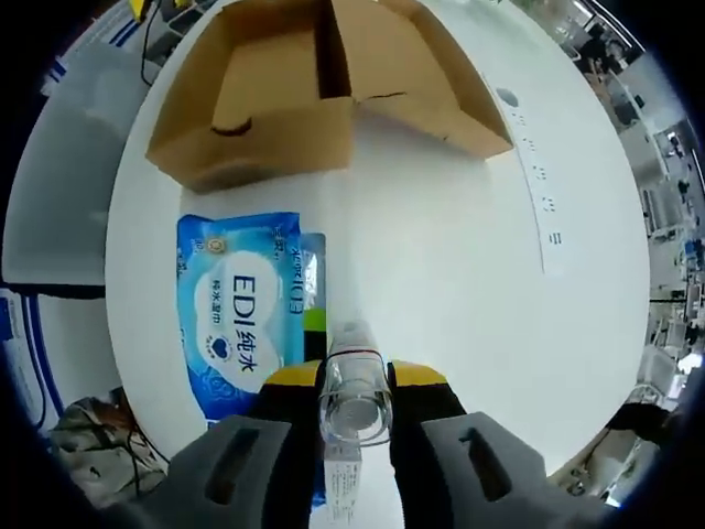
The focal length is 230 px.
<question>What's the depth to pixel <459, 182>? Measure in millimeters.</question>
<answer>204</answer>
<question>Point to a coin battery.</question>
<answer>No coin battery in this image.</answer>
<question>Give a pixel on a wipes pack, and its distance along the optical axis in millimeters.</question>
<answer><245, 314>, 153 mm</answer>
